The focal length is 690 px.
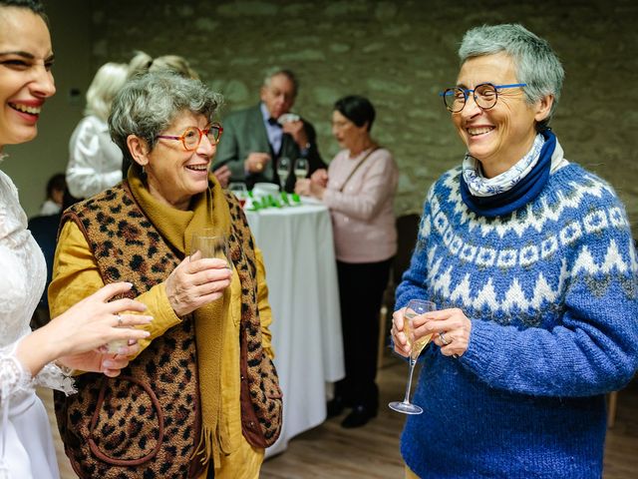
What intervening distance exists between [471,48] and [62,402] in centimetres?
133

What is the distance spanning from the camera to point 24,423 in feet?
4.93

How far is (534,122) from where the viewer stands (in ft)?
5.36

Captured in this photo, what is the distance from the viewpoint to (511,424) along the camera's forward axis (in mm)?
1619

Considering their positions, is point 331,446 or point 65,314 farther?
point 331,446

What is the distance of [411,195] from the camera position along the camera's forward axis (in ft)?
20.3

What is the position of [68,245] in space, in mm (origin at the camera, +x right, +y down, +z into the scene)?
(-619, 16, 1715)

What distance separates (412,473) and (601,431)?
50 centimetres

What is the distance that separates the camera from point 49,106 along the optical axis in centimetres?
709

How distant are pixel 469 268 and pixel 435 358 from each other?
28 cm

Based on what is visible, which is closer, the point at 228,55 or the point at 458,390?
the point at 458,390

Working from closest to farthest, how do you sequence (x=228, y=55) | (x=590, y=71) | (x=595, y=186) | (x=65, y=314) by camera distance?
(x=65, y=314), (x=595, y=186), (x=590, y=71), (x=228, y=55)

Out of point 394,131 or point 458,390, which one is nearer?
point 458,390

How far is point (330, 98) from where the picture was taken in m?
6.40

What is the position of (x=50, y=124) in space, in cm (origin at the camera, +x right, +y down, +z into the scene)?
(-278, -119, 718)

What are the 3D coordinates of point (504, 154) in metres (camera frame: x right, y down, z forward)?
(0.44, -0.20, 1.63)

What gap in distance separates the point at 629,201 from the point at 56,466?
163cm

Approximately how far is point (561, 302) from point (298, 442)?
266 cm

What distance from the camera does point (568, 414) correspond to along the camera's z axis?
1604 millimetres

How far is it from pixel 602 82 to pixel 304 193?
2782 mm

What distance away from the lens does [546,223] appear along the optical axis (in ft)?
5.09

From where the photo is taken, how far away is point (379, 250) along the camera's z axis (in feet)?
13.7

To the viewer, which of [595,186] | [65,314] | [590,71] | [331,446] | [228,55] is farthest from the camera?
[228,55]
